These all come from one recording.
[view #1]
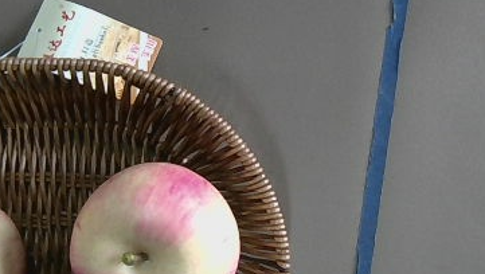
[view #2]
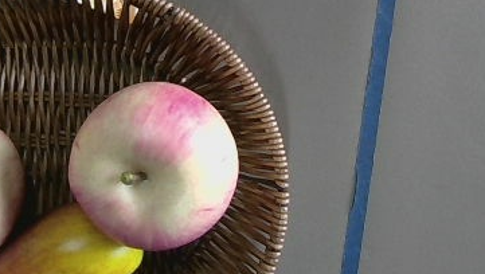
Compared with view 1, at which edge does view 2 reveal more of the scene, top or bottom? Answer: bottom
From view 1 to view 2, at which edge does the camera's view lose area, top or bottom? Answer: top
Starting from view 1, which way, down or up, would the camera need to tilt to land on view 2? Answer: down
